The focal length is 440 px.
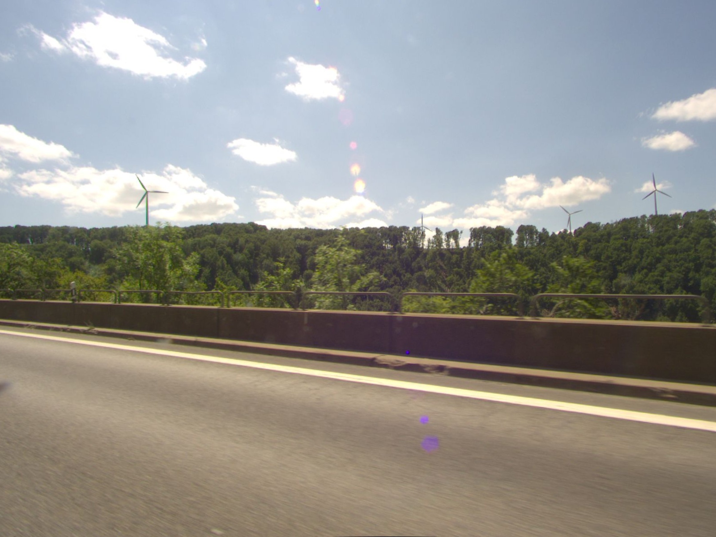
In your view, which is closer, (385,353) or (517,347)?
(517,347)

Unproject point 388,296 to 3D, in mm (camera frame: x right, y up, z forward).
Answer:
(603, -524, 8509)

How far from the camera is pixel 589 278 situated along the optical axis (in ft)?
44.0

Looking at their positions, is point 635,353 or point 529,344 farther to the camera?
point 529,344

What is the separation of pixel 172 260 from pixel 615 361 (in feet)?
71.9

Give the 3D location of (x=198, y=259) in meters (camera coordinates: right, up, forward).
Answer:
(-8.13, 0.44, 23.06)

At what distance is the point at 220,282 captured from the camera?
24379mm

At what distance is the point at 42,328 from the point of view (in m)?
14.9

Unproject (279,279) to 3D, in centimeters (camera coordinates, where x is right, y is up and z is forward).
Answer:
(-391, -52, 2251)

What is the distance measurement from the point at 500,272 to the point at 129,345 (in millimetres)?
11341

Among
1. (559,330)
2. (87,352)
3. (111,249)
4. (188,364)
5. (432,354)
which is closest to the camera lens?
(559,330)

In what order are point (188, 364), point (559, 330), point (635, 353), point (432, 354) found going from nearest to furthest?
1. point (635, 353)
2. point (559, 330)
3. point (432, 354)
4. point (188, 364)

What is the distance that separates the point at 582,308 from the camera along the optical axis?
14207 mm

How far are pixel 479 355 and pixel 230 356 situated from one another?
16.2 ft

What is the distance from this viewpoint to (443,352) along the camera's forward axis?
301 inches

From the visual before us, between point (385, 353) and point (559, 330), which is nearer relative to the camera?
point (559, 330)

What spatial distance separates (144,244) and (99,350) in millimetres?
14675

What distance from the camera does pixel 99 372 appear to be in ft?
25.0

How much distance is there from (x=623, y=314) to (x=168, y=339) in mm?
13667

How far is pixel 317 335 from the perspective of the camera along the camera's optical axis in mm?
9271

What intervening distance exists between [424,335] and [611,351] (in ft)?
9.88

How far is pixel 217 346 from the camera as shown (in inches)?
398

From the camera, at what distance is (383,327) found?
8.36 meters
